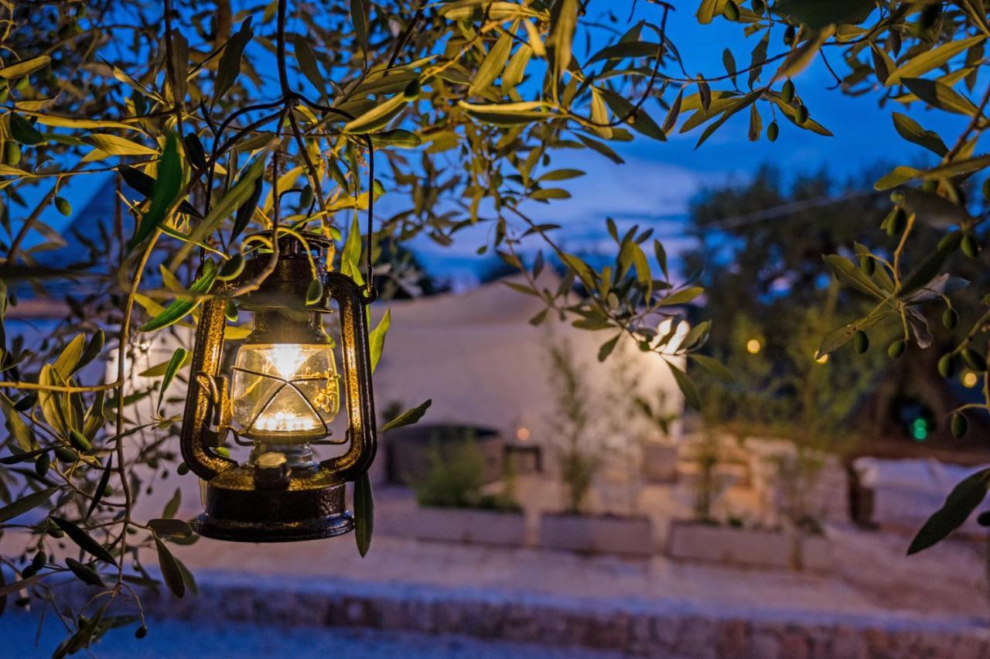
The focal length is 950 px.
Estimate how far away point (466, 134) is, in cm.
103.4
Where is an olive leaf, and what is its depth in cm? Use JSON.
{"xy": [161, 192], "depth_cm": 55.8}
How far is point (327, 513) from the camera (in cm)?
78.9
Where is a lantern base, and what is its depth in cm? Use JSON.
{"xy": [273, 507], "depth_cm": 76.2}
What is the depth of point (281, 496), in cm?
76.6
